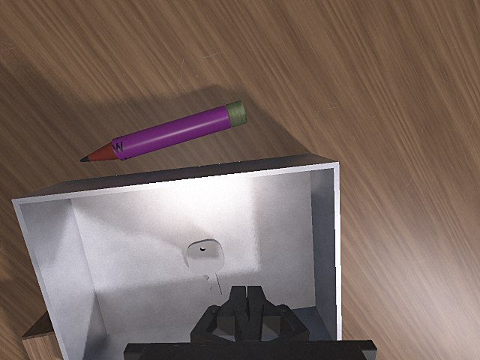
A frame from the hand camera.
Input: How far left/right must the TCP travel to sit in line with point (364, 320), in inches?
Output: 4.2 to the right
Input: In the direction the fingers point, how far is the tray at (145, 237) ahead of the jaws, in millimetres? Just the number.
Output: 26
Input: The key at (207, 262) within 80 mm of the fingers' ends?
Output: Yes.
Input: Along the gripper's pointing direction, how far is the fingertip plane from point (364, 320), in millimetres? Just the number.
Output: 32
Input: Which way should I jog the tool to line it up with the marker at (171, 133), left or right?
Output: left
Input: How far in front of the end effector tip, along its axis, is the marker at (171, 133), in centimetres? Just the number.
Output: 1.6
